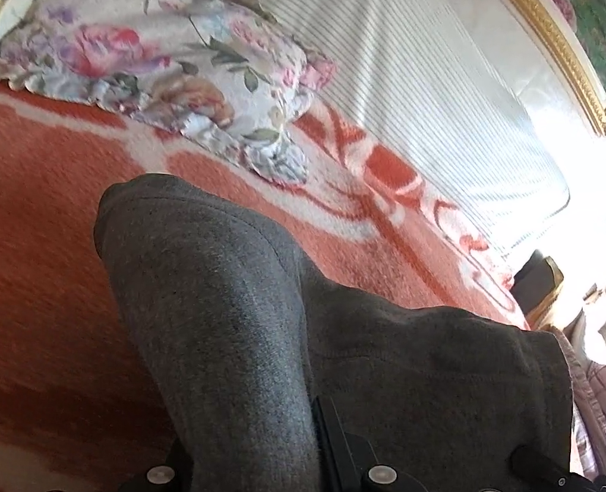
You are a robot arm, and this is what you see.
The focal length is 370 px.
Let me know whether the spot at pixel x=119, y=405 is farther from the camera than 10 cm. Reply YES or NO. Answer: YES.
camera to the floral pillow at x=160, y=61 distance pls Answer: Approximately 34.1 cm.
